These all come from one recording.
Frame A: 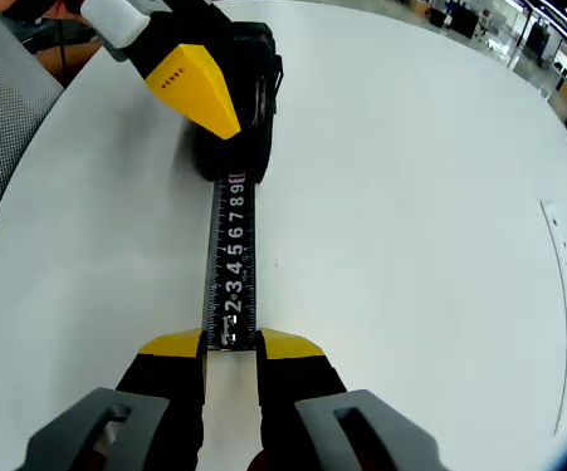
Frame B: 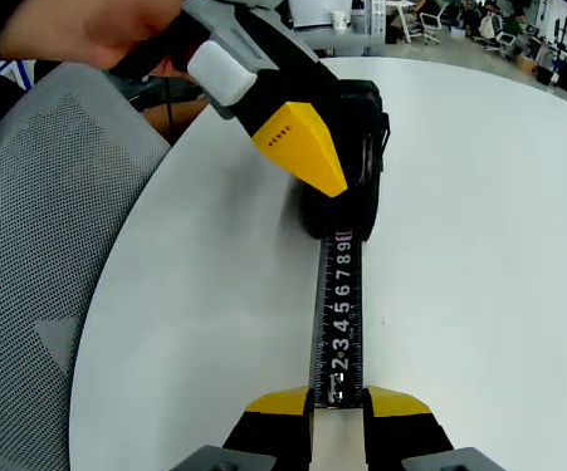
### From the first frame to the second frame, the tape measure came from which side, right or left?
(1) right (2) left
2

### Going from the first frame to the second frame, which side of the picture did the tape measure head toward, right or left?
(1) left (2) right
2

